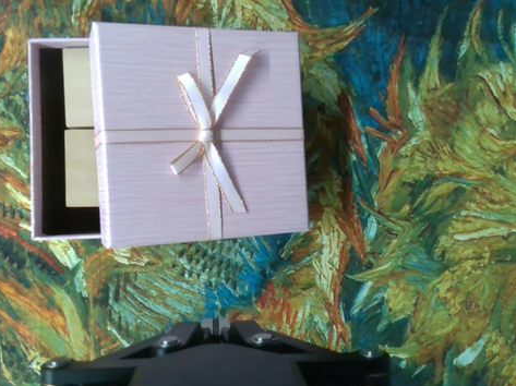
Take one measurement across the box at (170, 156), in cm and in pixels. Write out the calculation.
Physical span ≈ 14.8 cm
Edge pixels: (170, 26), (170, 242)
Span in pixels = 242 - 26 = 216 px
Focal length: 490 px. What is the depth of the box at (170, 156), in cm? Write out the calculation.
Depth = focal length * physical span / span in pixels = 490 * 14.8 / 216 = 33.6 cm
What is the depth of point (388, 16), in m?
0.428
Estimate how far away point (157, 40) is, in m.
0.336
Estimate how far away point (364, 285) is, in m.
0.422
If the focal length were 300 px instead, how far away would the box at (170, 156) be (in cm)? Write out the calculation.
Depth = focal length * physical span / span in pixels = 300 * 14.8 / 216 = 20.6 cm
